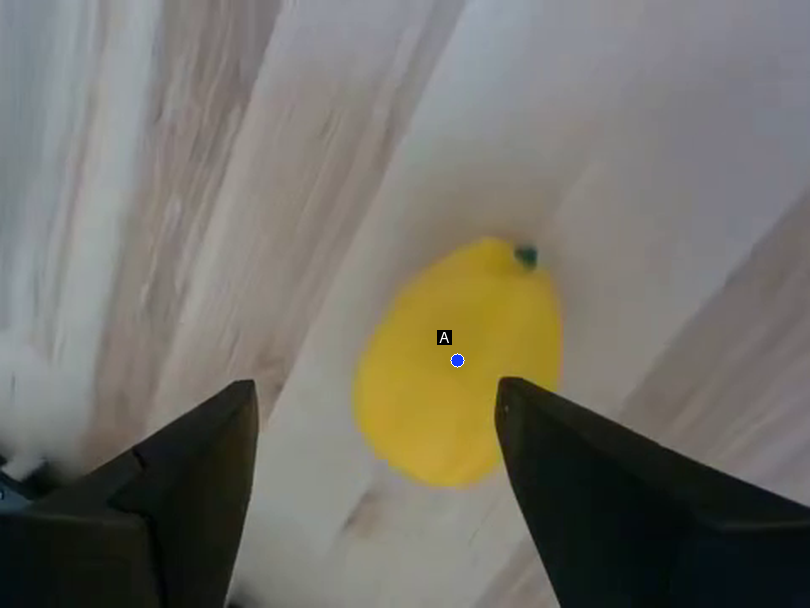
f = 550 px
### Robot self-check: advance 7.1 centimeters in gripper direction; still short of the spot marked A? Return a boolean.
False

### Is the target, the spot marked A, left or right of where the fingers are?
Right.

